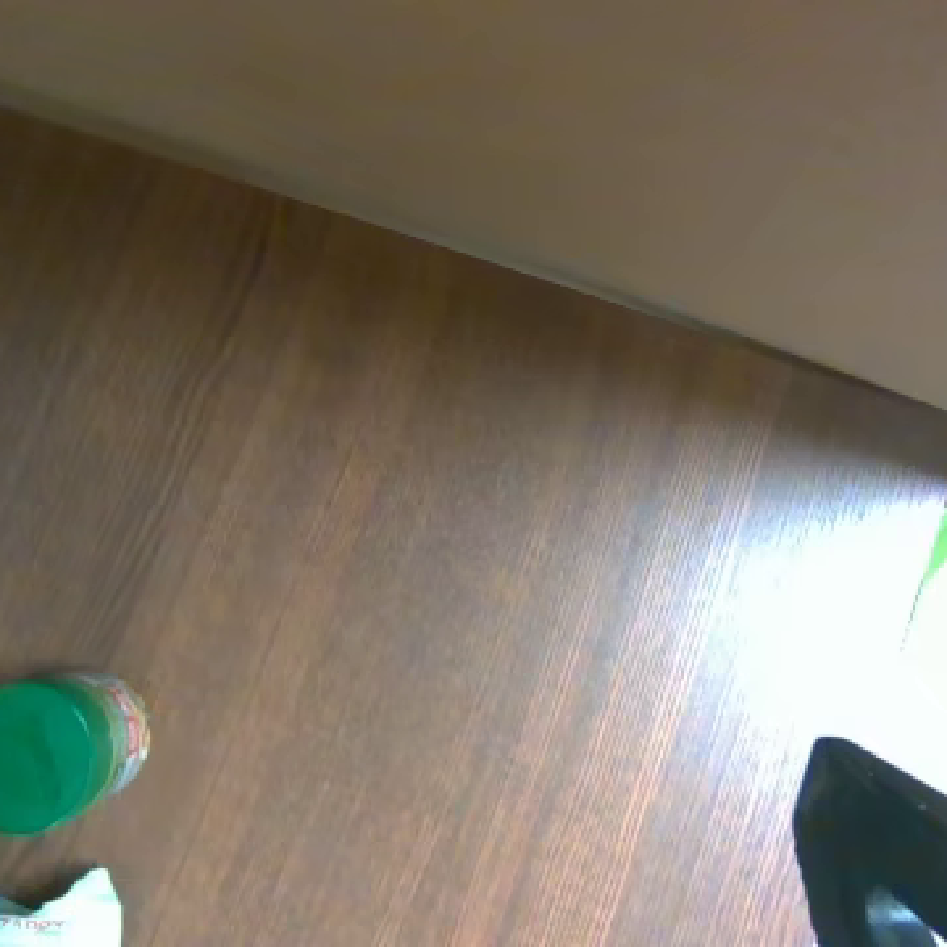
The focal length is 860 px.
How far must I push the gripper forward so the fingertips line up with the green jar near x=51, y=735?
21.8cm

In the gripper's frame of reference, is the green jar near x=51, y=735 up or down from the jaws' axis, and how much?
Down: 18.9cm

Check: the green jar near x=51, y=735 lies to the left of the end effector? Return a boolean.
True

